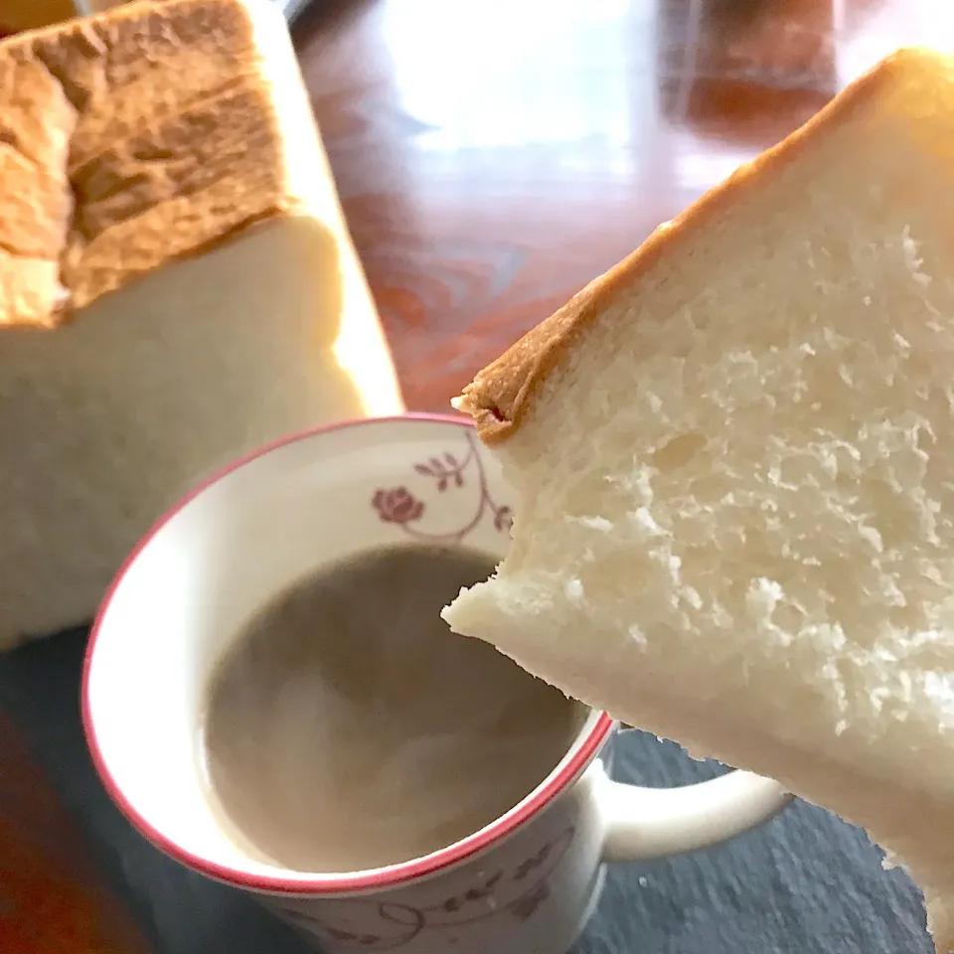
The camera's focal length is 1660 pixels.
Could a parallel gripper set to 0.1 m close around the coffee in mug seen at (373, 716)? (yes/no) yes
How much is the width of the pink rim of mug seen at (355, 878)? About 8.2 cm, judging by the image.
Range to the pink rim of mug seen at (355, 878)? Around 25.6 cm.
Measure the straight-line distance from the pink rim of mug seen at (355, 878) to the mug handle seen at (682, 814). My estimate is 5.8 cm.
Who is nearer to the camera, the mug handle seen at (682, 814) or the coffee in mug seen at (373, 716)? The mug handle, it seems.
